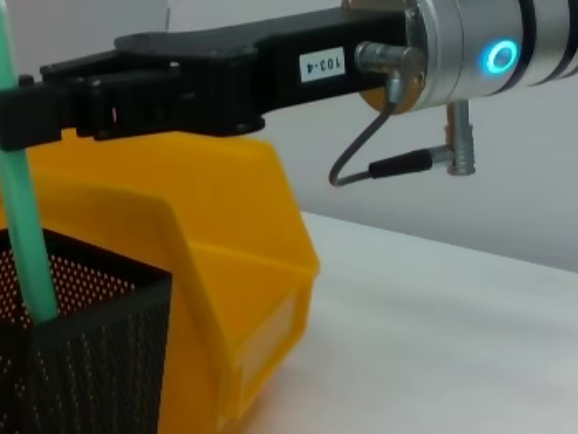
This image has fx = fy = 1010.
Prompt: Tell me: pixel x=305, y=43 or pixel x=560, y=164, which is nearer the camera? Reply in plain English.
Response: Pretty sure it's pixel x=305, y=43.

Prompt: Tell me: pixel x=206, y=375 or pixel x=555, y=289, which is nearer the camera? Reply in plain English.
Response: Pretty sure it's pixel x=206, y=375.

Prompt: Guess how far pixel x=472, y=108 is from the lens. Answer in cm. Reply in plain English.
Response: 82.2 centimetres, roughly.

Prompt: Compute the depth of pixel x=346, y=270 in camera coordinates. Answer in cm. Reply in plain English.
Response: It's 72.0 centimetres away.

